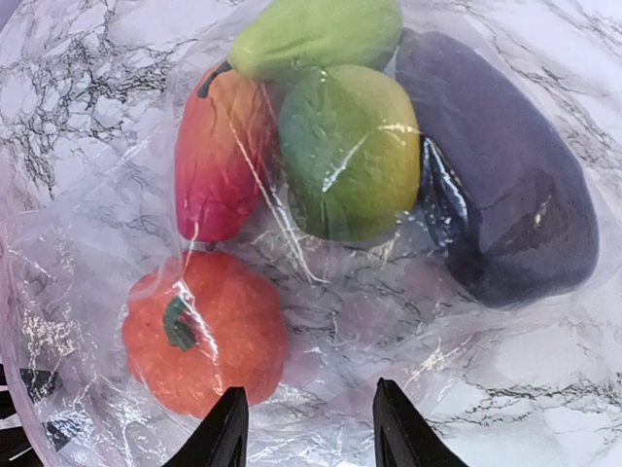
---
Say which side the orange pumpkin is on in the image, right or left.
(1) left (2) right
1

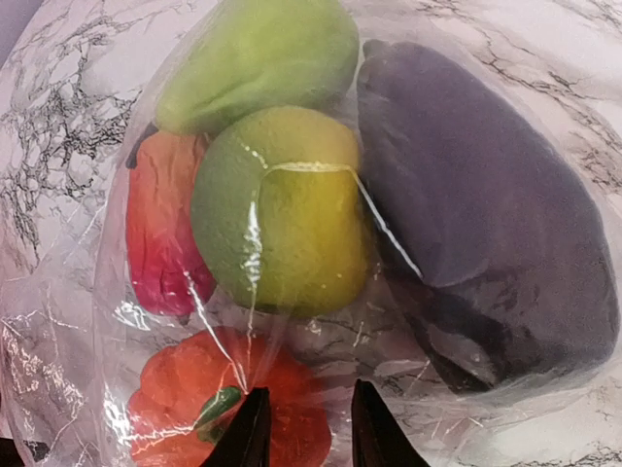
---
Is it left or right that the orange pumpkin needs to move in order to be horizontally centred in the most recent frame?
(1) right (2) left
1

